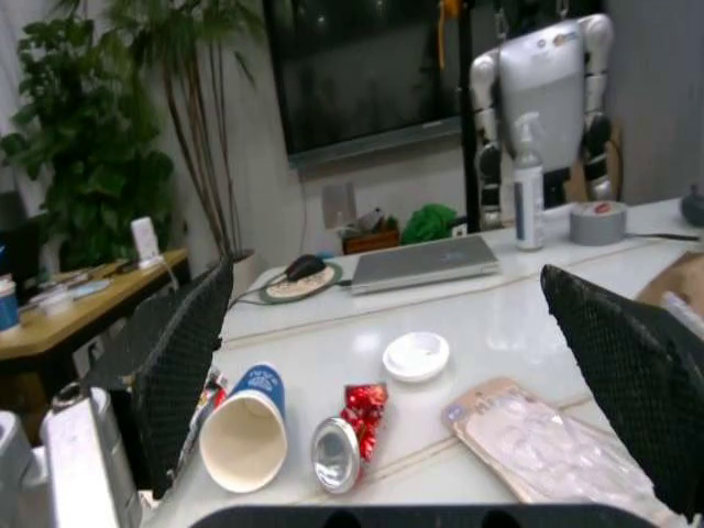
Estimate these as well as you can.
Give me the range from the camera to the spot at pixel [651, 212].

81.3 cm

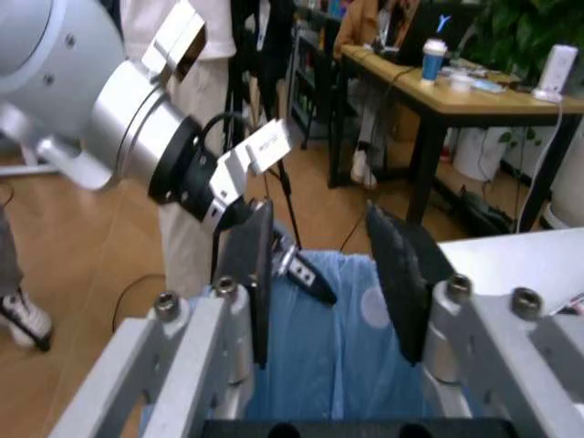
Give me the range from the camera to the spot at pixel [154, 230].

166.2 cm

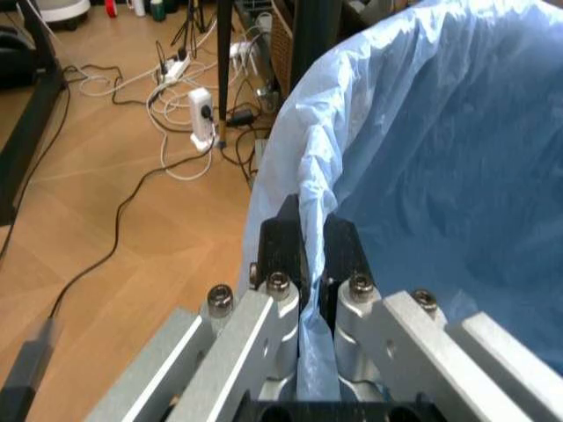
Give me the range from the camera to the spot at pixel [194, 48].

164.7 cm

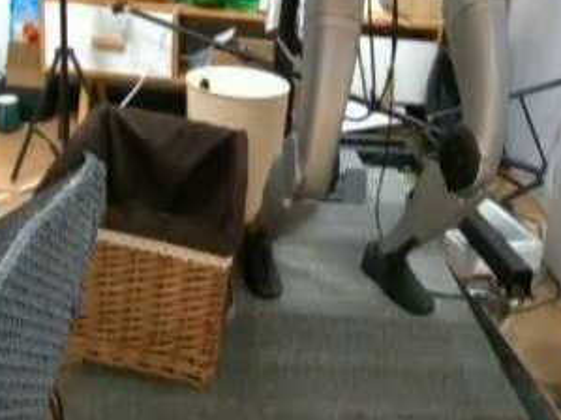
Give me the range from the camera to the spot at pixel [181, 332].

99.0 cm

